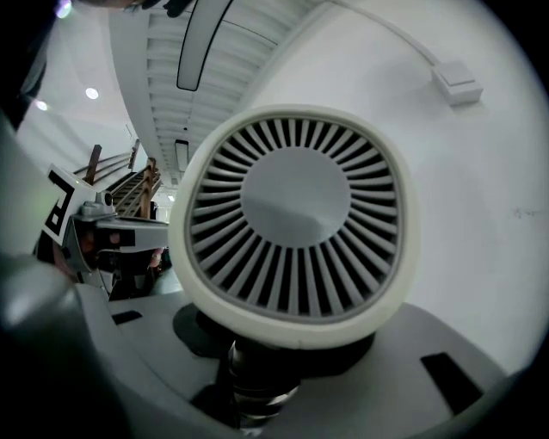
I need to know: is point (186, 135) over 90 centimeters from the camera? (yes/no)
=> yes
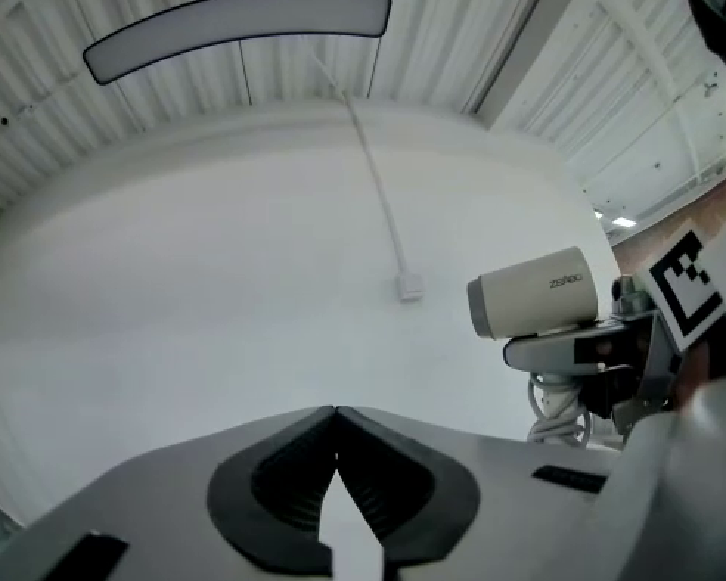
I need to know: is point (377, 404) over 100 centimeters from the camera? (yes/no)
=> no
